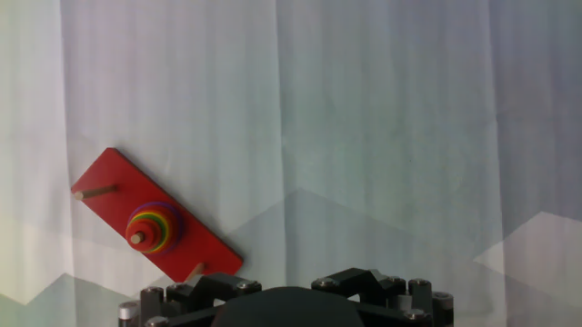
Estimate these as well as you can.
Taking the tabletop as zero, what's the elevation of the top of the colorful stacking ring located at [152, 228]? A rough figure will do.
roughly 70 mm
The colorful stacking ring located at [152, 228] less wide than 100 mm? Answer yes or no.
yes
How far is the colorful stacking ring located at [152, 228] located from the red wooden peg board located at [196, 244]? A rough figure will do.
roughly 60 mm
